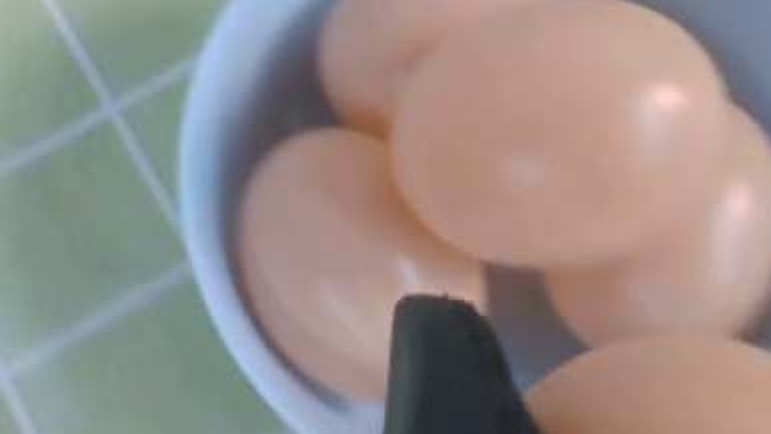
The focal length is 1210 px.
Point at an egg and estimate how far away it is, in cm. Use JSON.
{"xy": [333, 249], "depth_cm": 23.0}
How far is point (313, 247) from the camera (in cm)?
23.1
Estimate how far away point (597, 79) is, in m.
0.204
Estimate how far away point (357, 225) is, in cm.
23.0
